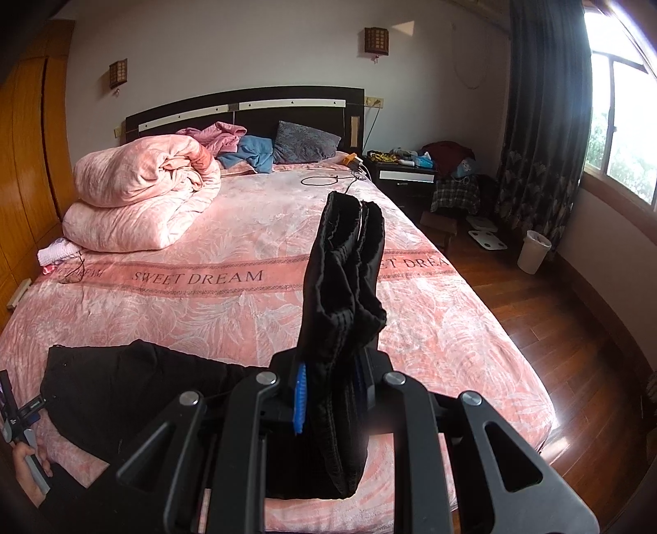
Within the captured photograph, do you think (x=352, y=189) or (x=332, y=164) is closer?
(x=352, y=189)

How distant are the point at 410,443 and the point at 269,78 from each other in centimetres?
209.5

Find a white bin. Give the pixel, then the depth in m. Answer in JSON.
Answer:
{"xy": [533, 252], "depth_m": 1.418}

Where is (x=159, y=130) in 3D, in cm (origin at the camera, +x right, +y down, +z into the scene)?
(-135.5, -110.1, 143.7)

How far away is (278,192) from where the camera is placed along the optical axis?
1.133 m

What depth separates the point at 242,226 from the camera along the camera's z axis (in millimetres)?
846

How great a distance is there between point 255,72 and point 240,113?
1.189 ft

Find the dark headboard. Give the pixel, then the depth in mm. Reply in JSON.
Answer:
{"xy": [246, 107], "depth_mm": 1524}

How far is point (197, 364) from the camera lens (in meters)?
0.378

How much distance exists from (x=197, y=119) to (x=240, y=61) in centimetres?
55.8

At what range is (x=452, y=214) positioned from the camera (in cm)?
209.1

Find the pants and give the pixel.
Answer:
(345,287)

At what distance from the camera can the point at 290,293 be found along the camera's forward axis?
22.70 inches

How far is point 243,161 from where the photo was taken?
1.391 meters

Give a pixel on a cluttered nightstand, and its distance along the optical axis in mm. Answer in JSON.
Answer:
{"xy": [406, 173], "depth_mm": 1713}

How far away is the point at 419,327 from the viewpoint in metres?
0.504

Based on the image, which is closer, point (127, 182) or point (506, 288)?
point (127, 182)

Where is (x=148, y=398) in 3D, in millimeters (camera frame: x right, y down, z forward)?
(-304, 217, 299)

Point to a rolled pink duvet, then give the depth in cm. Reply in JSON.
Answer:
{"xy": [139, 192], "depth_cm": 64.4}

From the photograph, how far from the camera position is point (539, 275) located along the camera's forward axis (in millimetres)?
1503

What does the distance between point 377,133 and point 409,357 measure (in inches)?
75.49

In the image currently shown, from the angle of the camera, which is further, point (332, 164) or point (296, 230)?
point (332, 164)
